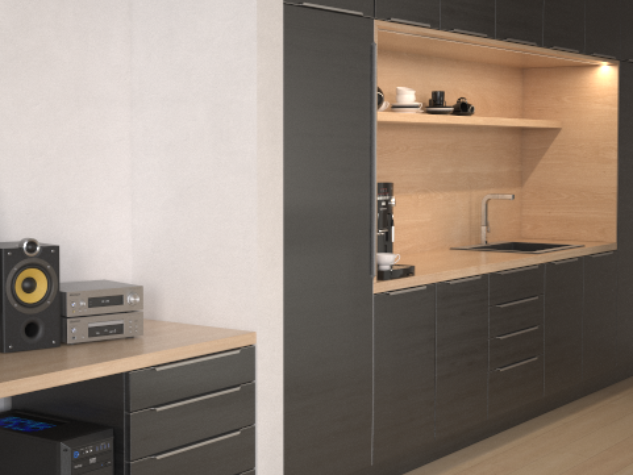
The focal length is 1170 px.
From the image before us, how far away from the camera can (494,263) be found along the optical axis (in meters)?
5.53

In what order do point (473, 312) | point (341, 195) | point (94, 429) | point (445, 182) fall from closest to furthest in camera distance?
1. point (94, 429)
2. point (341, 195)
3. point (473, 312)
4. point (445, 182)

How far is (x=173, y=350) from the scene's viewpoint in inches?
146

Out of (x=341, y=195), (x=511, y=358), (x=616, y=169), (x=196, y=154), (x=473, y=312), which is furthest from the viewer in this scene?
(x=616, y=169)

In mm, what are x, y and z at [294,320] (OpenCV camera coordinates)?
(-82, 300, 4239)

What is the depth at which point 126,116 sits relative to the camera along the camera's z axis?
4.33 m

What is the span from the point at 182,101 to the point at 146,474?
1346 mm

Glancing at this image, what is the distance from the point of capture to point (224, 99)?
13.4 ft

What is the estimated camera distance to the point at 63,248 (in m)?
4.10

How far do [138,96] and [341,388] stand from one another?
1.35m

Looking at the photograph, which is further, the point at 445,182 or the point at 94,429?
the point at 445,182

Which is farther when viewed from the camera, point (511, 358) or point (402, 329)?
point (511, 358)

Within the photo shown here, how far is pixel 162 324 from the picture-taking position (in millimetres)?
4229

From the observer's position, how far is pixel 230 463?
3.98 meters

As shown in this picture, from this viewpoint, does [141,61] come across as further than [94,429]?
Yes

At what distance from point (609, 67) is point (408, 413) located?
2809 mm

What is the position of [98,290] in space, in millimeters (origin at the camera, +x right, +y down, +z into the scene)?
(-715, 172, 3809)

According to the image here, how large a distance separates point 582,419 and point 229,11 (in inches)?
123

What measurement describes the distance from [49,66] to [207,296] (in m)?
0.98

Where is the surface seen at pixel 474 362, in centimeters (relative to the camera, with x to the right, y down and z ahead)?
(73, 57, 540)

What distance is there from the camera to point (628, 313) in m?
6.99

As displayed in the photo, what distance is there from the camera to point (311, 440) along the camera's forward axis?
436 centimetres

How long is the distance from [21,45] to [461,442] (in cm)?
277
